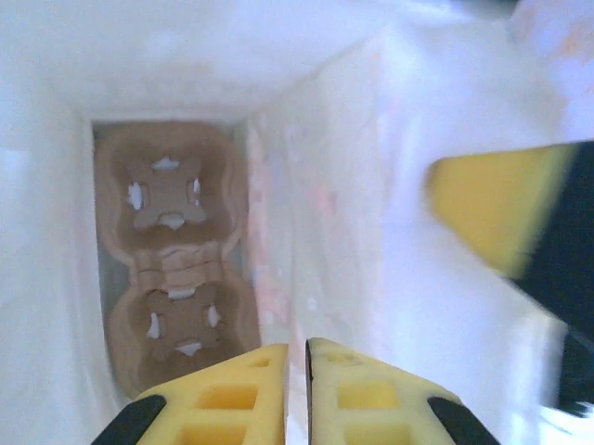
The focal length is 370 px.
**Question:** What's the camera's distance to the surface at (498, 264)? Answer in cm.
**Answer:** 9.5cm.

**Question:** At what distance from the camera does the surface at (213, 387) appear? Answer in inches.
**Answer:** 2.8in.

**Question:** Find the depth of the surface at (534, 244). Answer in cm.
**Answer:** 8.9cm.

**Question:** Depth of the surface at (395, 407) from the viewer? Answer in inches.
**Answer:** 2.4in.

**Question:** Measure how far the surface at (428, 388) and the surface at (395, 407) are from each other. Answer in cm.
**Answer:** 0.8cm.

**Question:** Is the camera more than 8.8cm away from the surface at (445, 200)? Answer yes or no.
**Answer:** Yes.

